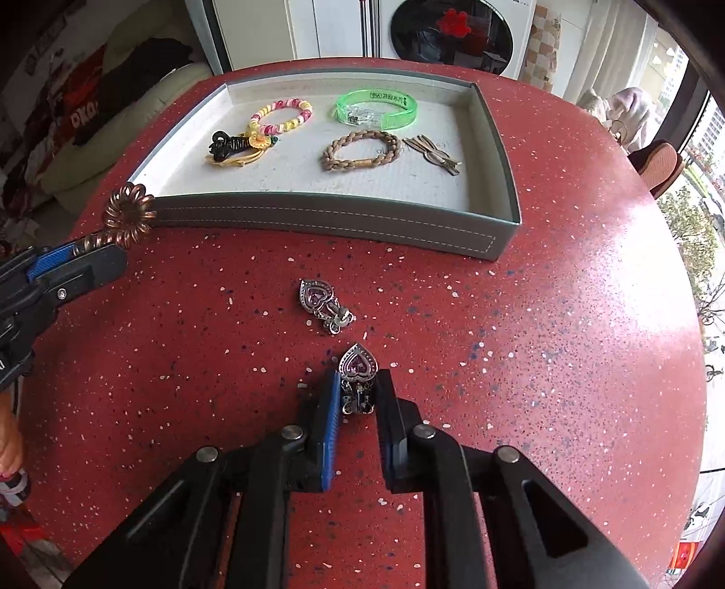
Measured from the camera, is pixel (461, 301) farther than pixel (345, 149)?
Answer:
Nope.
Measured from the camera, is pixel (297, 173) farther than pixel (147, 375)?
Answer:
Yep.
Measured from the camera, is pixel (282, 377) farther than pixel (284, 178)?
Answer:
Nope.
